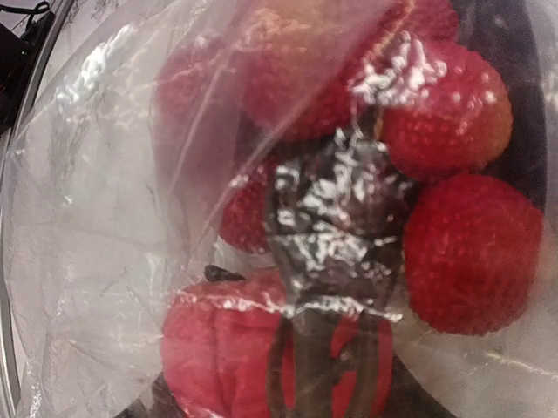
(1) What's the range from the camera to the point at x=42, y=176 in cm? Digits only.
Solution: 17.8
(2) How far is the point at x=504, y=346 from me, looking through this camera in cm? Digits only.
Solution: 8.9
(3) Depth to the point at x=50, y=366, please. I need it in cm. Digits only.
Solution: 13.5
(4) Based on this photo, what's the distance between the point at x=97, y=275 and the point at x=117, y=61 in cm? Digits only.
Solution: 15.7
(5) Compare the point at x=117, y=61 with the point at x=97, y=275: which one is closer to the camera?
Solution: point at x=97, y=275
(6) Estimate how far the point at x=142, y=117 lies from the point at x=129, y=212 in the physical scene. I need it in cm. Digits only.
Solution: 5.8
